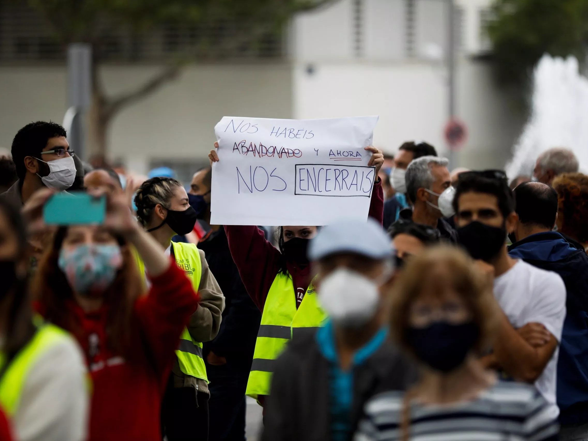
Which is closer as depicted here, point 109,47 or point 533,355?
point 533,355

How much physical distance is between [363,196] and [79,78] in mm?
14333

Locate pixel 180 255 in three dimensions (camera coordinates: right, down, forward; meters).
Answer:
(-0.64, 0.20, 10.62)

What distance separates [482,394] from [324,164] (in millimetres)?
5487

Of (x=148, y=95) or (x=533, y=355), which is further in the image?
(x=148, y=95)

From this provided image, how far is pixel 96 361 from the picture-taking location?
654 centimetres

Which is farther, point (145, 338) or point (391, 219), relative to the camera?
point (391, 219)

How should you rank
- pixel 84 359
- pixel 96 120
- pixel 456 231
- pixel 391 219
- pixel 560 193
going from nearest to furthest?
pixel 84 359
pixel 456 231
pixel 560 193
pixel 391 219
pixel 96 120

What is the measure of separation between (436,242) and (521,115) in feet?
189

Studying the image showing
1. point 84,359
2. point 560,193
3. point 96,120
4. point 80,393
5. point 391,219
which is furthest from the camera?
point 96,120

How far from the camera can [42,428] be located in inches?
209

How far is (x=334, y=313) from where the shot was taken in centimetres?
575

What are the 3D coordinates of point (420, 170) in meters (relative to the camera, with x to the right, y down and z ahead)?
(0.86, -0.34, 12.82)

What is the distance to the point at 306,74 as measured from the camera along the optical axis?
55939 millimetres

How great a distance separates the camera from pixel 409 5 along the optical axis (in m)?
58.0

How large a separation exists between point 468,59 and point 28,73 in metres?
15.2

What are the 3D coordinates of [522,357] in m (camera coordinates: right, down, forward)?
(0.88, 0.53, 7.22)

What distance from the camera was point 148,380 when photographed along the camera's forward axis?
675 centimetres

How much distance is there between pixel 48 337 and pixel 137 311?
44.2 inches

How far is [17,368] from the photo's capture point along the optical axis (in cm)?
544

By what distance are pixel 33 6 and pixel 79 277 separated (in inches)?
1707

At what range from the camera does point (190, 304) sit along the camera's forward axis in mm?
6776

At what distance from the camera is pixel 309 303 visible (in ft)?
31.7
